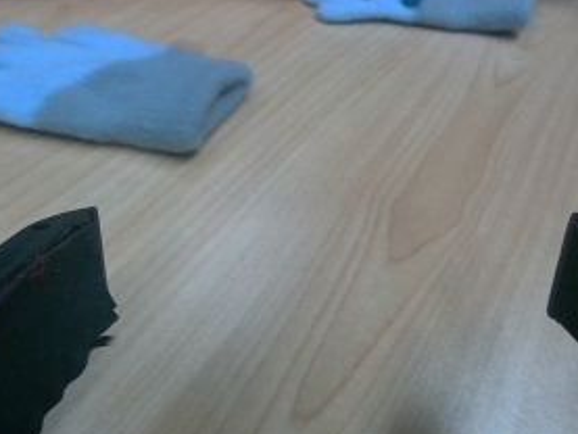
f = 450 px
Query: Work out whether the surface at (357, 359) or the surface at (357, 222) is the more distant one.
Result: surface at (357, 222)
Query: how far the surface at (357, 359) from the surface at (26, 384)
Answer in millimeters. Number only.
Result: 84
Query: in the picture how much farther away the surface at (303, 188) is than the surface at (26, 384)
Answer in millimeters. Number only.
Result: 101
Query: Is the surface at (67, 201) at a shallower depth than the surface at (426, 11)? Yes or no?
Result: yes
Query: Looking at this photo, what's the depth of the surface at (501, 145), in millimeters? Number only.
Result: 193
